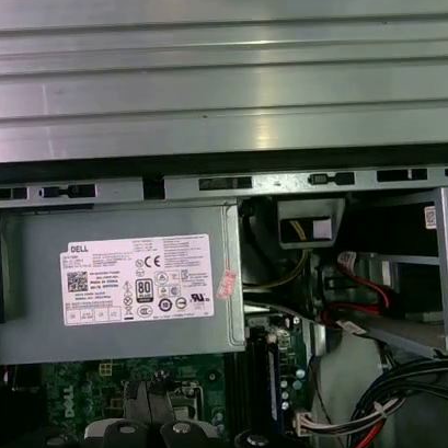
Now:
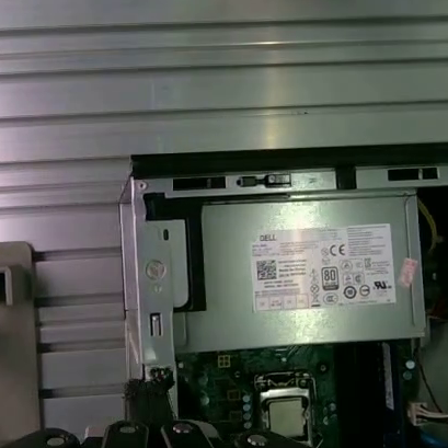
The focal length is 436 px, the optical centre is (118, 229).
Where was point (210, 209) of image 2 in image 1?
[22, 220]
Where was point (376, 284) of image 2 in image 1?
[193, 296]
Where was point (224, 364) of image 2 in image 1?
[105, 372]
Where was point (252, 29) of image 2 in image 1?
[146, 32]
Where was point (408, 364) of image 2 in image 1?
[298, 373]
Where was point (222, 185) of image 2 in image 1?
[24, 196]
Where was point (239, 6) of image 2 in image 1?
[133, 9]
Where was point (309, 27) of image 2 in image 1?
[205, 30]
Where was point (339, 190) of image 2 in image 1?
[146, 200]
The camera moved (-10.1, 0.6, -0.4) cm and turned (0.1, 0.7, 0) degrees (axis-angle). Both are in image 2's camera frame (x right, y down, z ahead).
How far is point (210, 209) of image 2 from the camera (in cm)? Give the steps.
In image 1: (22, 220)
Lens distortion: small
With the camera's turn undone = (22, 220) rotated by (-0.1, -0.7, 0) degrees = (16, 221)
Parallax in x = 16 - 210 = -194 px
Pixels from centre = 16 - 118 = -102 px
Depth = (focal length * move right - pixels from centre * move ahead) / parallax = (436 * (-10.1) - (-102) * (-0.4)) / (-194) = (-4403.6 - 40.8) / (-194) = -4444.4 / (-194) = 22.9 cm
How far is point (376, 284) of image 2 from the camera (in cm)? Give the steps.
In image 1: (193, 296)
Lens distortion: small
With the camera's turn undone = (193, 296) rotated by (-0.1, -0.7, 0) degrees = (188, 297)
Parallax in x = 188 - 376 = -188 px
Pixels from centre = 188 - 118 = 70 px
Depth = (focal length * move right - pixels from centre * move ahead) / parallax = (436 * (-10.1) - 70 * (-0.4)) / (-188) = (-4403.6 - (-28)) / (-188) = -4375.6 / (-188) = 23.3 cm
